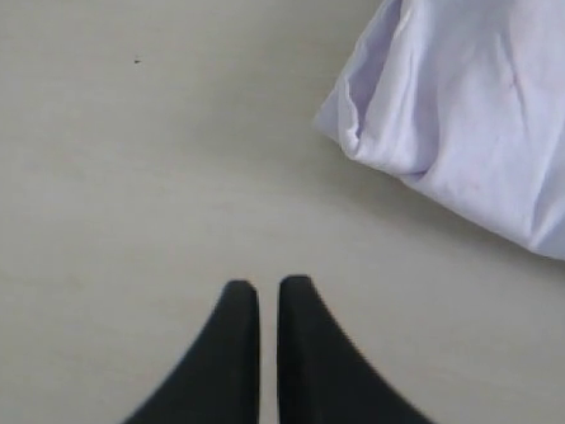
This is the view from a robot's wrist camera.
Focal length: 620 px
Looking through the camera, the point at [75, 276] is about 32.8 centimetres away.
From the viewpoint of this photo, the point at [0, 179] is 36.0 centimetres away.
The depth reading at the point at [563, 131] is 26.3 centimetres.
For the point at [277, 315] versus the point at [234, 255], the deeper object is the point at [234, 255].
